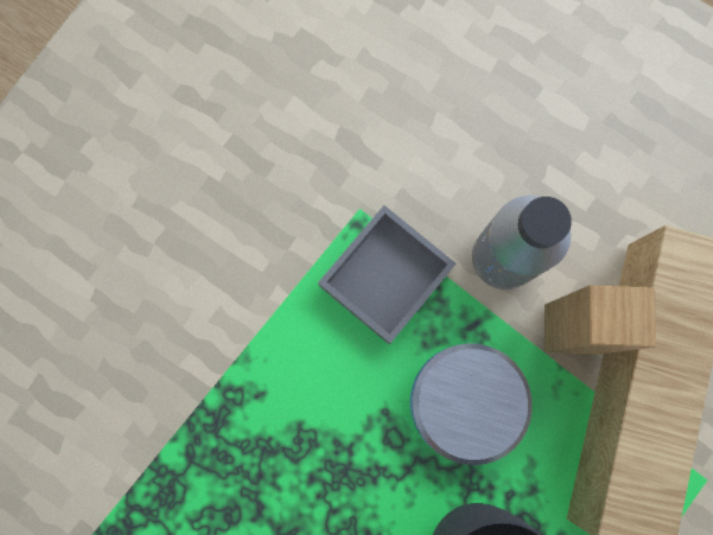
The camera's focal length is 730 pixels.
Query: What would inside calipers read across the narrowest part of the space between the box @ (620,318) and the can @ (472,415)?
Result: 0.03 m
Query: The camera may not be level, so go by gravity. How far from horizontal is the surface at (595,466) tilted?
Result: 90°
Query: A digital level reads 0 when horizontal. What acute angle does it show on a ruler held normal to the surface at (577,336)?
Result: 0°
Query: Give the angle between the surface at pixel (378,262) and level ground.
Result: 0°
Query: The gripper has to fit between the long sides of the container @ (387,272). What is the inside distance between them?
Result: 0.06 m
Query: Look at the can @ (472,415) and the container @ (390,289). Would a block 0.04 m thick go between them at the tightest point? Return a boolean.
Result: false
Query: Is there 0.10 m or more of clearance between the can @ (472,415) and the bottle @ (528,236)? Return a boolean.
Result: false
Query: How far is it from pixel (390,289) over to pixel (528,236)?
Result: 0.15 m
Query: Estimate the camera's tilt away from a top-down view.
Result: 9°
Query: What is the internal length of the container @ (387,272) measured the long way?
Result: 0.07 m
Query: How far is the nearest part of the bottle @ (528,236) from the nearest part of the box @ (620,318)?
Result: 0.02 m
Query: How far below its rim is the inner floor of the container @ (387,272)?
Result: 0.02 m
